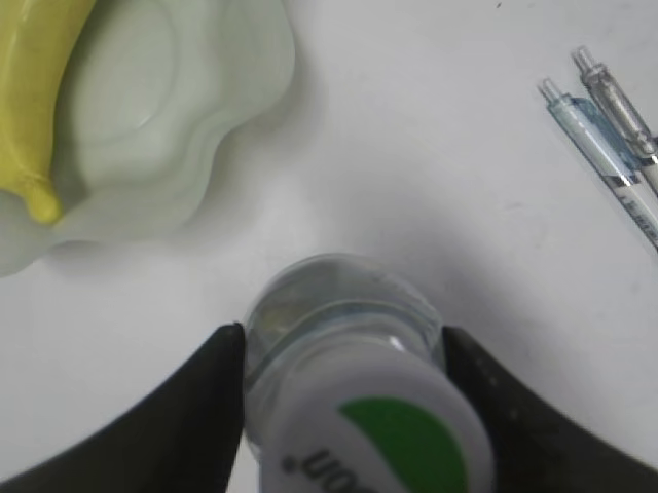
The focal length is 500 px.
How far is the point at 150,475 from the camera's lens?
0.064m

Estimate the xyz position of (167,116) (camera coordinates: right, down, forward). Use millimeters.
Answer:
(-77, -53, 241)

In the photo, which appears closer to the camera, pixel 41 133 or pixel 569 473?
pixel 569 473

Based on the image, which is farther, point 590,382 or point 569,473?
point 590,382

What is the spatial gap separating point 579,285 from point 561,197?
0.041 metres

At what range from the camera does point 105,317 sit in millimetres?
243

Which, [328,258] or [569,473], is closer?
[569,473]

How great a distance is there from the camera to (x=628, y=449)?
0.230m

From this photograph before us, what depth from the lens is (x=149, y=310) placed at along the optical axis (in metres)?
0.242

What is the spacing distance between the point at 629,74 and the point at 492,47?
0.213 ft

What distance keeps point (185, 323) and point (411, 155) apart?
134 millimetres

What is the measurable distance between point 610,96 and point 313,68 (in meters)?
0.140

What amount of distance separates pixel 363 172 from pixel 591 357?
0.443 feet

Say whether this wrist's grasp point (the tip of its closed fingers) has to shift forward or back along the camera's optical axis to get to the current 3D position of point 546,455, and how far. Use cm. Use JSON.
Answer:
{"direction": "back", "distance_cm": 5.0}

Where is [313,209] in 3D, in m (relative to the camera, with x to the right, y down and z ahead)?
(-0.008, -0.009, 0.242)

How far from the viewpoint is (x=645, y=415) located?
231 millimetres

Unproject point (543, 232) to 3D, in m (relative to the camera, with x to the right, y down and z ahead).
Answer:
(0.100, 0.003, 0.238)

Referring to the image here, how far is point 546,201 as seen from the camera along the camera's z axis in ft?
0.782

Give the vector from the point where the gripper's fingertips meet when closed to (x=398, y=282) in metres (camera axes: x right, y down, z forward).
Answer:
(0.030, -0.009, 0.118)

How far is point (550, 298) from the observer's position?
0.773 feet

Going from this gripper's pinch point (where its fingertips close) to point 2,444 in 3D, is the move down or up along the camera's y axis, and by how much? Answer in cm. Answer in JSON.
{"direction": "down", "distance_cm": 6.8}

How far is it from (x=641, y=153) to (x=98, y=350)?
0.883ft

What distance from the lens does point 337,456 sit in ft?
0.278

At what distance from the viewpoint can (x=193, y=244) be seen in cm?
24.4

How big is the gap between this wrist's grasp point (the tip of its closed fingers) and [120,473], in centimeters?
6.3
